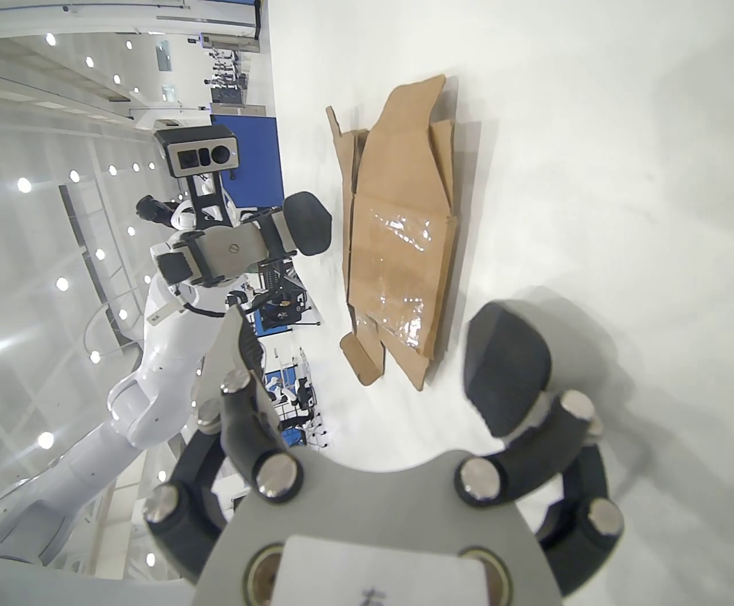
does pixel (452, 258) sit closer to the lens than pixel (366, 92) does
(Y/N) Y
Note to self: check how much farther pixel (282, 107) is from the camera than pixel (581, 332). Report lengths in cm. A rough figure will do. 40 centimetres
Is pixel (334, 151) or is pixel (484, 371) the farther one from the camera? pixel (334, 151)
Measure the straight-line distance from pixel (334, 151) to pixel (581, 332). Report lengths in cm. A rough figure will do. 26 centimetres
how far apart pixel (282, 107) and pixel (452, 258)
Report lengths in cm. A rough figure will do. 51 centimetres
